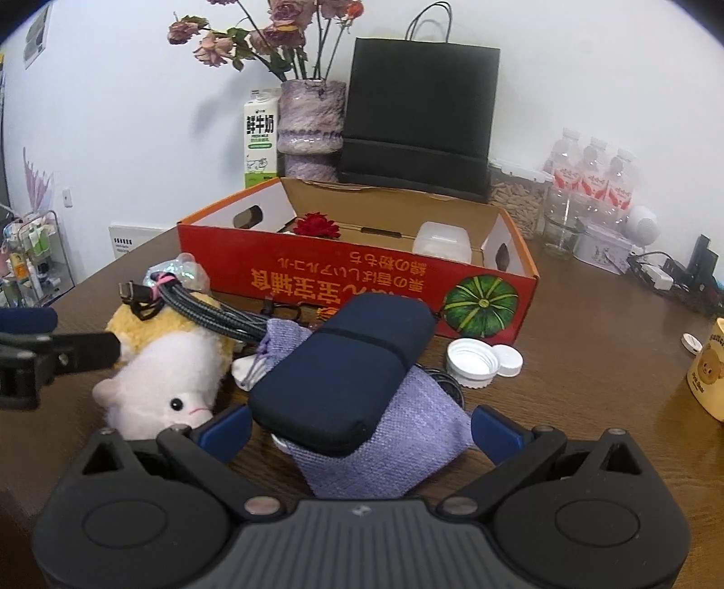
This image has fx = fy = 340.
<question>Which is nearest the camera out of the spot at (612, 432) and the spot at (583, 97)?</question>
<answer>It looks like the spot at (612, 432) is nearer.</answer>
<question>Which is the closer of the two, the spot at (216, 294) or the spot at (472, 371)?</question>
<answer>The spot at (472, 371) is the nearer one.</answer>
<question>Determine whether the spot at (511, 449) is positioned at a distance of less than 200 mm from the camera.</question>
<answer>Yes</answer>
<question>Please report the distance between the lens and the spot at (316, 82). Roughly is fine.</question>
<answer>479 mm from the camera.</answer>
